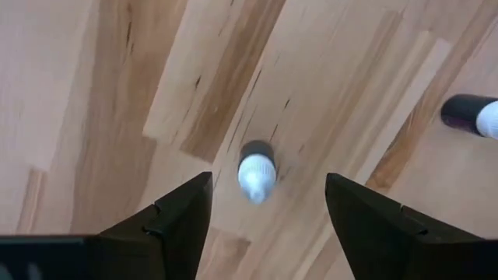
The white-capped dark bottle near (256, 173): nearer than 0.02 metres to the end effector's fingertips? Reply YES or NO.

YES

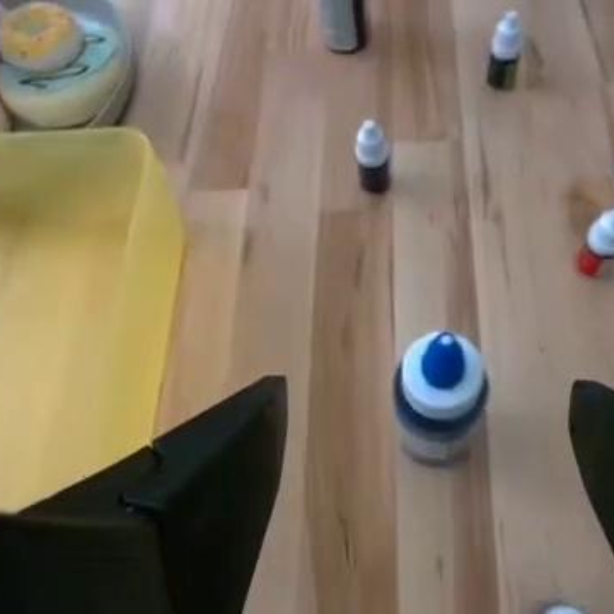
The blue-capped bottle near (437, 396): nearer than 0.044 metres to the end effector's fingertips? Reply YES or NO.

NO

